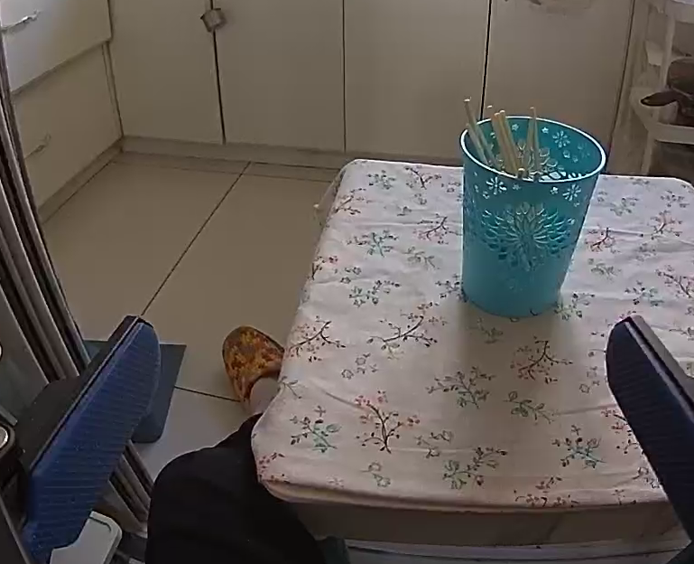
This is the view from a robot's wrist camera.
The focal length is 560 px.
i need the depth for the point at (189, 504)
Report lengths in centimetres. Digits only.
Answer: 38.7
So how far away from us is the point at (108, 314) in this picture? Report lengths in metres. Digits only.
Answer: 1.137
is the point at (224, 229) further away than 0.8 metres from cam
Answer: Yes
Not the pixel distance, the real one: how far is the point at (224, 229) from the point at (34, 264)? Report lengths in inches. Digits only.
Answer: 35.0
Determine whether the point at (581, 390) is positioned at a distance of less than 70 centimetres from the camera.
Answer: Yes
